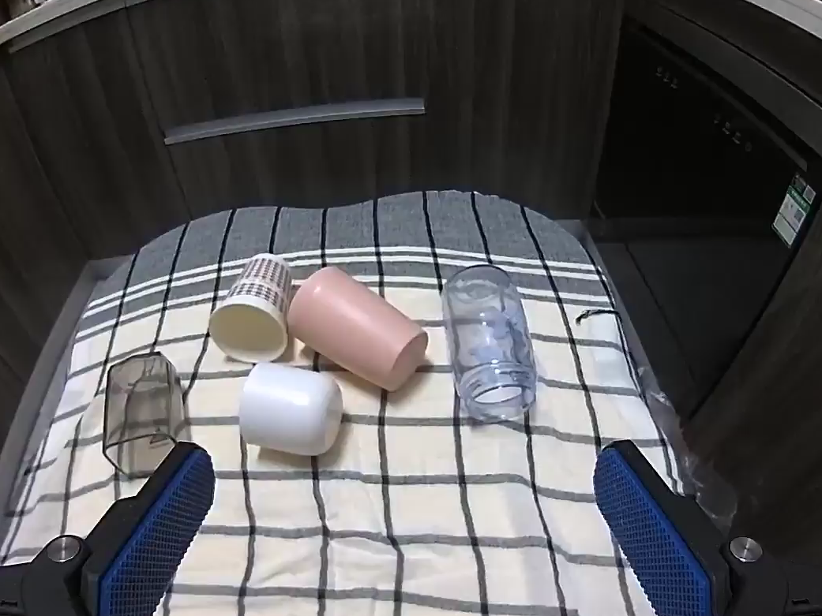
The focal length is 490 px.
the dishwasher camera distance: 0.579m
the pink cup seen at <337, 314> long side: 0.118m
the pink cup seen at <337, 314> breadth: 0.067m
the pink cup seen at <337, 314> or the white cup seen at <288, 410> farther away: the pink cup
